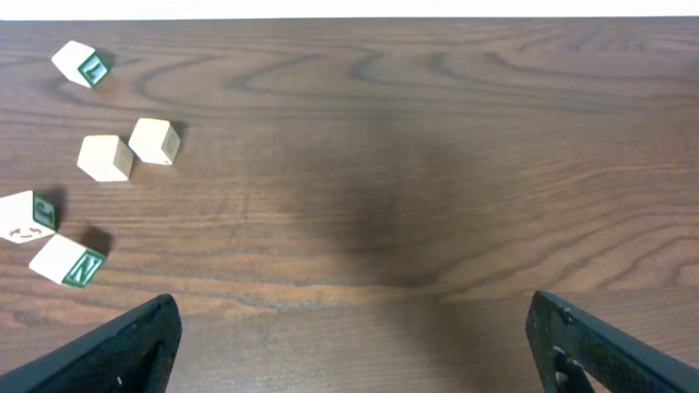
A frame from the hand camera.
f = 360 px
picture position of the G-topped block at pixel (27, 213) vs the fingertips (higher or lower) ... higher
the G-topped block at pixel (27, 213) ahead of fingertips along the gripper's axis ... 18 centimeters
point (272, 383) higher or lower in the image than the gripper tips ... lower
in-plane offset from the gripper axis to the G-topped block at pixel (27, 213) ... 26 centimeters left / 6 centimeters down
